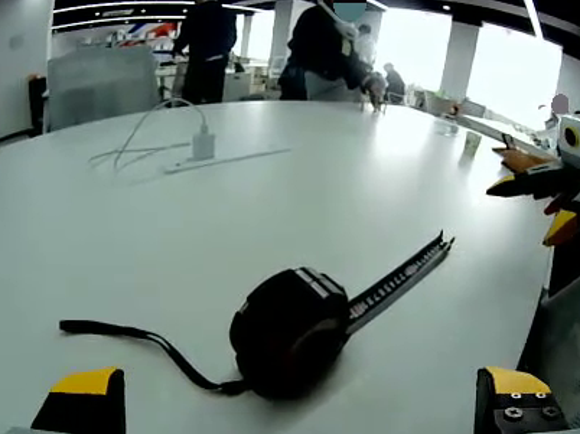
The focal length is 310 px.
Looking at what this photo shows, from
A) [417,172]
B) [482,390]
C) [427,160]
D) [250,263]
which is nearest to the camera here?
[482,390]

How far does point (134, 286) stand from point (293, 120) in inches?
32.94

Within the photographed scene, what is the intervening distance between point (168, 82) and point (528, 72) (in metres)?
5.551

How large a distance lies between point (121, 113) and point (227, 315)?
101.1 cm

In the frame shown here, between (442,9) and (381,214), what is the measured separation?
6.402 meters

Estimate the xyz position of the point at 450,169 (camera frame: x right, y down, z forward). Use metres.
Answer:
(0.446, -0.138, 0.759)

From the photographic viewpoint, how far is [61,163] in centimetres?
52.8

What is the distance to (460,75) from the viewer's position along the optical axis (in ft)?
15.165

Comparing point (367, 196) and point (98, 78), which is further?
point (98, 78)

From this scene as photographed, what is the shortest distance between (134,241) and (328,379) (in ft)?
0.887

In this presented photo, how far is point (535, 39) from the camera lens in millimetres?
3280

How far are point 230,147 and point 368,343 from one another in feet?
1.761

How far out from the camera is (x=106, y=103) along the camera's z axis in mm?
900

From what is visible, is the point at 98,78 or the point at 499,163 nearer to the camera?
the point at 98,78

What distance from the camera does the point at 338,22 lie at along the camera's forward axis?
1338 millimetres

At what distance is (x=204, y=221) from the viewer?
0.392 meters

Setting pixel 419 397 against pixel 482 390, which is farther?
pixel 419 397

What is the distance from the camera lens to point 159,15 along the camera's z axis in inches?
204.91

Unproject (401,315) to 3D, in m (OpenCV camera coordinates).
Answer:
(0.112, 0.099, 0.281)

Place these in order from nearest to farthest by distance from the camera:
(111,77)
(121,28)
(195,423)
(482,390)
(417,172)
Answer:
(482,390), (195,423), (417,172), (111,77), (121,28)

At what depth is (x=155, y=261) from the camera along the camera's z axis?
12.27 inches

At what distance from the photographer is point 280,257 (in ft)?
1.126

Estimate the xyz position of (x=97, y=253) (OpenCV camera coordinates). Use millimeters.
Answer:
(-230, 40, 308)
